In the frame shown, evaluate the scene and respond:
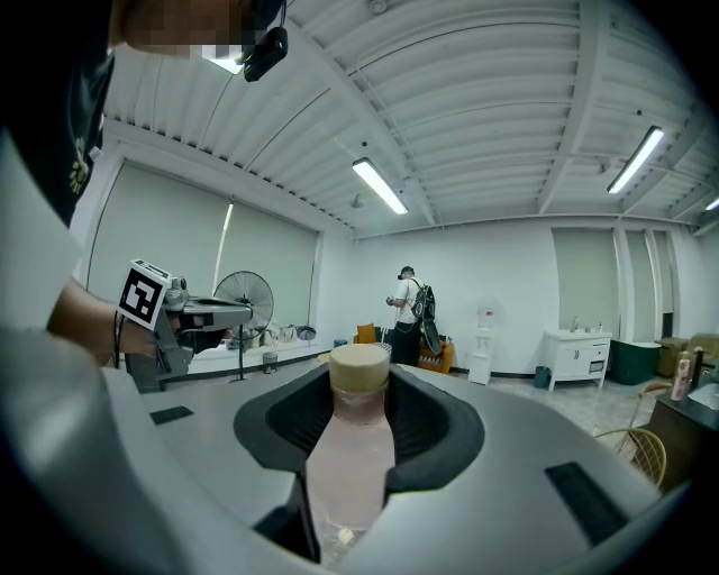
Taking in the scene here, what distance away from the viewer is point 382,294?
147.66 inches

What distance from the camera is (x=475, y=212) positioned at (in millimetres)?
2652

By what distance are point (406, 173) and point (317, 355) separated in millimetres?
3509

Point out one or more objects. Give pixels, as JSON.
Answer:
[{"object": "capped bottle", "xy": [354, 444]}]

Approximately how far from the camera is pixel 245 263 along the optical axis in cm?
242.6

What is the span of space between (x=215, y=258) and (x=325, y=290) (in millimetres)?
2075

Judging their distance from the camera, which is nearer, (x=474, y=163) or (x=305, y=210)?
(x=474, y=163)

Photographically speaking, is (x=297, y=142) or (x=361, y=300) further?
(x=361, y=300)

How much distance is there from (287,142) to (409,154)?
1.462 m

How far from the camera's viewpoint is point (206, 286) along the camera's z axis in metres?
1.950

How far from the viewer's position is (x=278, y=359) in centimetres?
260.9

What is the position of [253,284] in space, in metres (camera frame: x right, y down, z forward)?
(-1.295, 0.018, 1.852)

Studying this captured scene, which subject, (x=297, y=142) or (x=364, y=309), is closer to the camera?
(x=297, y=142)

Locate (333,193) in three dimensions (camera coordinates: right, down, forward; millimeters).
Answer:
(-486, -1540, 2722)

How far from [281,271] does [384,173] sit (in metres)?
2.357

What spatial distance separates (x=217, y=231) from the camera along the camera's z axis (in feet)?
6.722

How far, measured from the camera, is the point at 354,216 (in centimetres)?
351.7

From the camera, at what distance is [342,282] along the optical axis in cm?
390.7
